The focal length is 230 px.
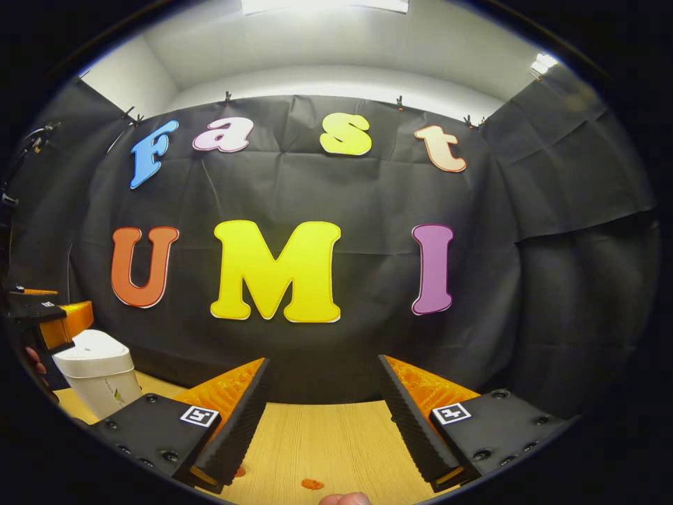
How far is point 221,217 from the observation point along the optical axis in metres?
0.60

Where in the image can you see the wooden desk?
(324, 438)

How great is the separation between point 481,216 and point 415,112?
0.68 metres

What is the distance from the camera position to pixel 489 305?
25.94 inches

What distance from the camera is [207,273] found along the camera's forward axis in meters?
0.56

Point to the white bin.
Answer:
(96, 372)

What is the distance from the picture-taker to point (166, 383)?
0.48 m

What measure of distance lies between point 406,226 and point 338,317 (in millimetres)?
366

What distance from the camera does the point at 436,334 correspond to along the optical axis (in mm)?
612

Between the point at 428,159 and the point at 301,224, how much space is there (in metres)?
0.61

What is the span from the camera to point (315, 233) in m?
0.62

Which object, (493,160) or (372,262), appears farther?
(493,160)

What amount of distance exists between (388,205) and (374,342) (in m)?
0.47

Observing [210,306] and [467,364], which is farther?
[467,364]

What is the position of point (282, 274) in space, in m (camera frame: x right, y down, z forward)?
(-0.142, 0.066, 0.579)

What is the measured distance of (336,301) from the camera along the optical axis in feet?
1.92

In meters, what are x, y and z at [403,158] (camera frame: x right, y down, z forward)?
(0.262, -0.412, 0.770)

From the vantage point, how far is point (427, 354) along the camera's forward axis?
1.982 ft

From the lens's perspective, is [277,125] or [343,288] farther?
[277,125]
